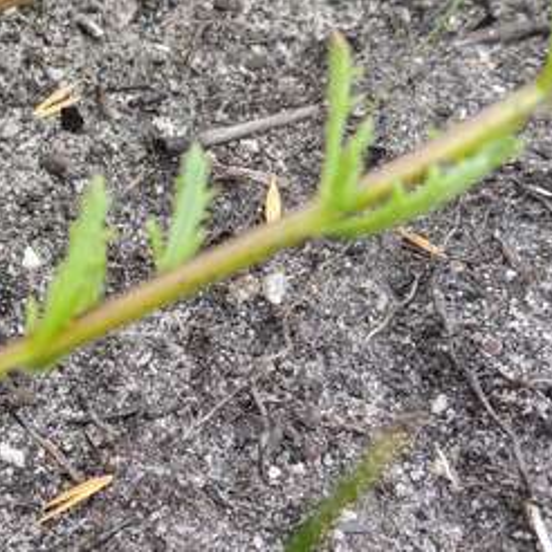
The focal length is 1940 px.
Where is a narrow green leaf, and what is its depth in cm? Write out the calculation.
Location: (72, 274)
Edges: (37, 366), (102, 178)
Size in the image = sqrt((102 - 37)^2 + (366 - 178)^2) = 199 px
Physical size ≈ 1.7 cm
Distance from the camera = focal length * physical size / size in the image = 1940 * 1.7 / 199 = 16.6 cm
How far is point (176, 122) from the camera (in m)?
0.317
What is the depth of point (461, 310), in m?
0.298
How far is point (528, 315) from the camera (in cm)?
29.8
